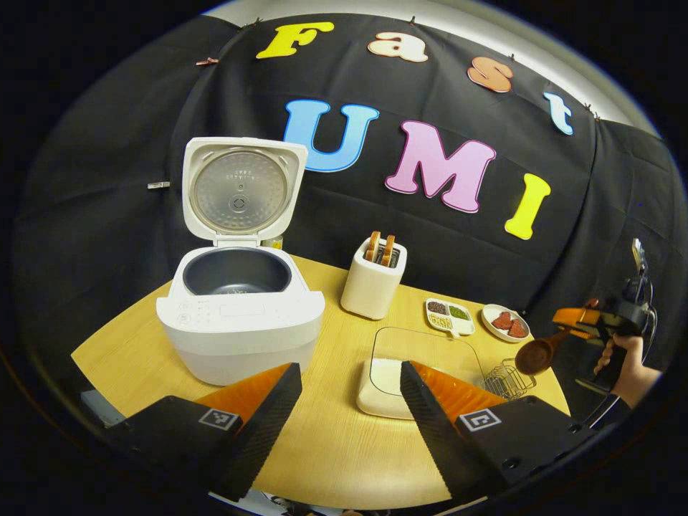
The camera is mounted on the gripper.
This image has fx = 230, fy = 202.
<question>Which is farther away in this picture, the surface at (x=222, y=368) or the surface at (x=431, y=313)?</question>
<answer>surface at (x=431, y=313)</answer>
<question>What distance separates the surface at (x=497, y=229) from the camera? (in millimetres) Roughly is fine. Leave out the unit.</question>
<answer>724</answer>
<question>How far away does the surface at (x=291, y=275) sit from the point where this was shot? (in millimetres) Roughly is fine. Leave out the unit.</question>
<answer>416</answer>
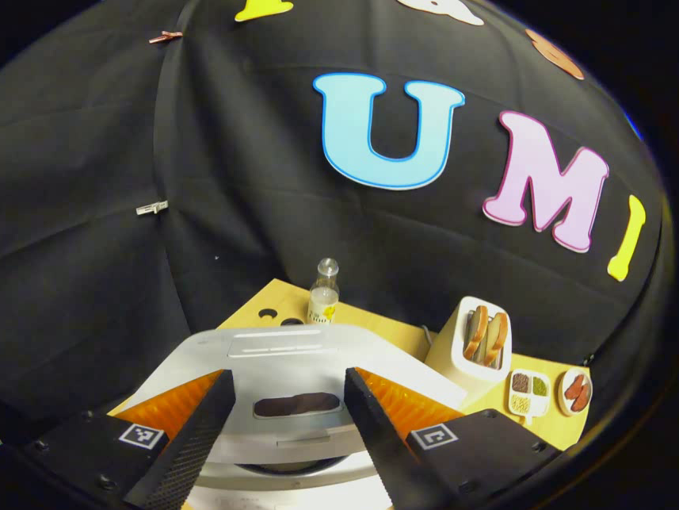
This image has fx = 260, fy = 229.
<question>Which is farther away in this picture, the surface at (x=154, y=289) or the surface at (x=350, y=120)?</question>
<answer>surface at (x=154, y=289)</answer>
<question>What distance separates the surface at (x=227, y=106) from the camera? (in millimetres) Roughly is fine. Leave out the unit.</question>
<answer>505</answer>
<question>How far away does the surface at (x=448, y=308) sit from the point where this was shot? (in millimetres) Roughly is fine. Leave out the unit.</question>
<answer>623</answer>
